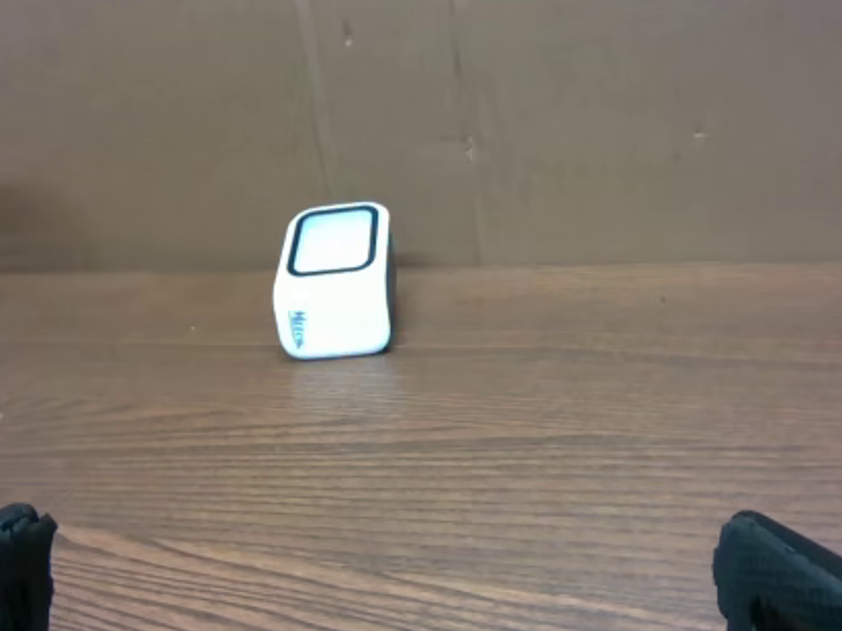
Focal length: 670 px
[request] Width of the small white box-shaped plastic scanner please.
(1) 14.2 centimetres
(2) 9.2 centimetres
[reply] 2
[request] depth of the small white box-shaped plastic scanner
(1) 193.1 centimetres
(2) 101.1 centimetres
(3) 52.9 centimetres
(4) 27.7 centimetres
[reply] 3
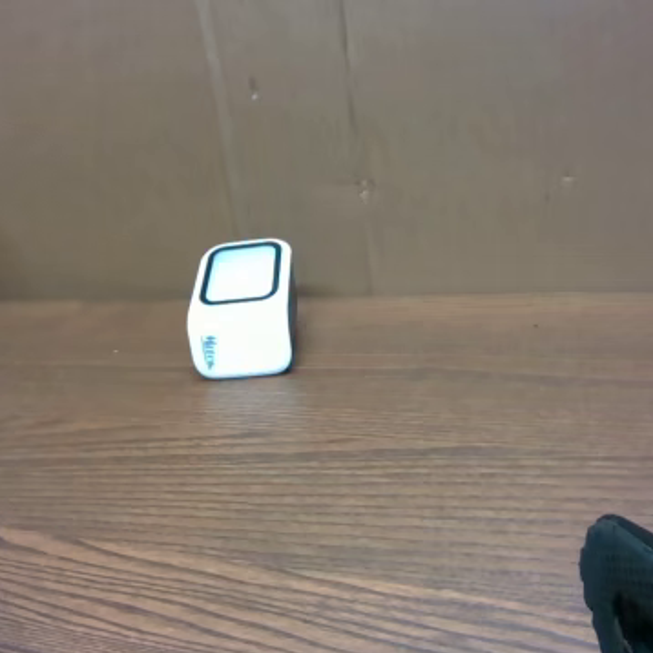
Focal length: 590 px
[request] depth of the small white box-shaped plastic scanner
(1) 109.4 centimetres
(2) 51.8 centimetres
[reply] 2
